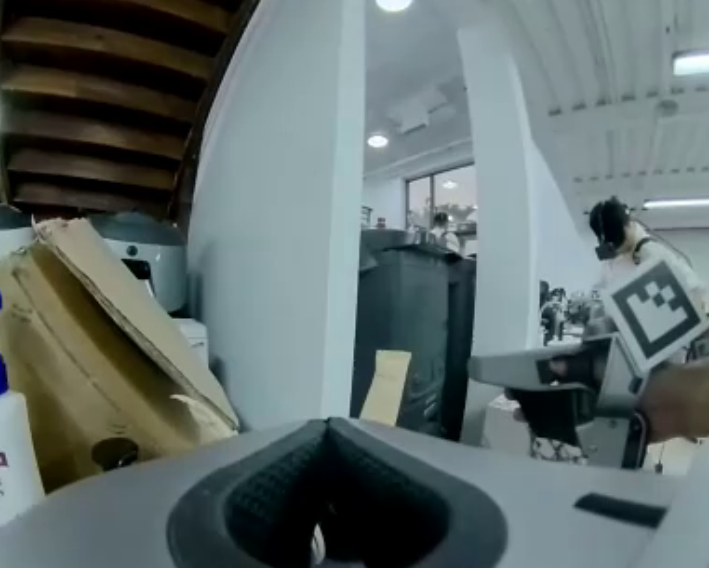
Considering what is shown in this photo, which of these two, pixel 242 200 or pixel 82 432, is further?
pixel 242 200

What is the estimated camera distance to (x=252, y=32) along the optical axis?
1.340 m

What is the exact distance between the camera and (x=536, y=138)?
2.474 metres

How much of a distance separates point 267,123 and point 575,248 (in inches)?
260.25

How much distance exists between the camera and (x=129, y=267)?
0.902 meters

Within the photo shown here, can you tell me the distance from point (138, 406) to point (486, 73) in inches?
69.79

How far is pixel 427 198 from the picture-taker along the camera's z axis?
6.129 m

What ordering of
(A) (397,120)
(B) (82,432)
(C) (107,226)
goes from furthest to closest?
(A) (397,120) > (C) (107,226) > (B) (82,432)

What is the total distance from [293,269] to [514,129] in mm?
1169

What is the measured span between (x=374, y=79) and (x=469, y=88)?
3979 millimetres

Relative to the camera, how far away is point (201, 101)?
1294mm

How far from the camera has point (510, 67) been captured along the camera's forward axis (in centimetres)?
114.6

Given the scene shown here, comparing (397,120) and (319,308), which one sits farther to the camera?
(397,120)

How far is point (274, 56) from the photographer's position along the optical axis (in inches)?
39.98

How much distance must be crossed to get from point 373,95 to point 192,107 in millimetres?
4434

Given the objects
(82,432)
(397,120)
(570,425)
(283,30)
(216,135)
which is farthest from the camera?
(397,120)

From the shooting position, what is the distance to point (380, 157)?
6.134m

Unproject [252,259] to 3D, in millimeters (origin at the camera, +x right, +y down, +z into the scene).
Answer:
(-373, -90, 978)

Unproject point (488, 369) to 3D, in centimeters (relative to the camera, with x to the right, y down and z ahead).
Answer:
(12.3, 7.7, 23.9)

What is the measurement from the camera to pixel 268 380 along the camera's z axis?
82.9cm

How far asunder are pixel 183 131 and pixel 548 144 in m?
3.413

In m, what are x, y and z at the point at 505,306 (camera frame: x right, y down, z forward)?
(0.643, 0.093, 1.130)

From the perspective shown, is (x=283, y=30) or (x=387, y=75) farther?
(x=387, y=75)
